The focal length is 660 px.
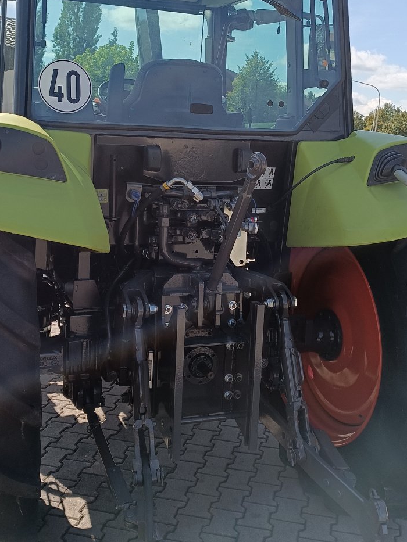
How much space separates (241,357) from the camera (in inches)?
111

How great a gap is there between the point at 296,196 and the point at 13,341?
4.66ft

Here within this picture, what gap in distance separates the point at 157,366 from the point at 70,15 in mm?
1501

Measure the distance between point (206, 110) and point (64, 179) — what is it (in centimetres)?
82

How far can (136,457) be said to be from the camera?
2.53 meters

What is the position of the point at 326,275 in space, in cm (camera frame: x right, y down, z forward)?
(59, 2, 318)

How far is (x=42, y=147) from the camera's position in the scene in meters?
2.25

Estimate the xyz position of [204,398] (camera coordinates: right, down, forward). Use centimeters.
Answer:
(1, 54, 285)

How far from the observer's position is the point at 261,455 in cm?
372

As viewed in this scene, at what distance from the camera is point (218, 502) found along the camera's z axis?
3.22m

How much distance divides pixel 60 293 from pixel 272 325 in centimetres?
95

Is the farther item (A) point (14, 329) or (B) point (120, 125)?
(B) point (120, 125)

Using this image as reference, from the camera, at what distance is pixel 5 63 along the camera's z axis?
3020 millimetres

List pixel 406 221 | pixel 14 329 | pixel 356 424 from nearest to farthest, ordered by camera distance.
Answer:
pixel 14 329, pixel 406 221, pixel 356 424

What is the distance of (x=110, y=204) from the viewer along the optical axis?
2.72 metres

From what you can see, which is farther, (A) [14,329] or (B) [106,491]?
(B) [106,491]

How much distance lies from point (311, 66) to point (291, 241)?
2.72 feet

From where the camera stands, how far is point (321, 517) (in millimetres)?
3150

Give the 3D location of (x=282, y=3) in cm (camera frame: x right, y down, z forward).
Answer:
(36, -122, 298)

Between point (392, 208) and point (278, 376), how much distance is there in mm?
869

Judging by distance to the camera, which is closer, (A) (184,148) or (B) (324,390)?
(A) (184,148)

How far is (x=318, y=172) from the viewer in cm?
285

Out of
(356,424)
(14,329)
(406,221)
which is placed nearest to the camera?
(14,329)
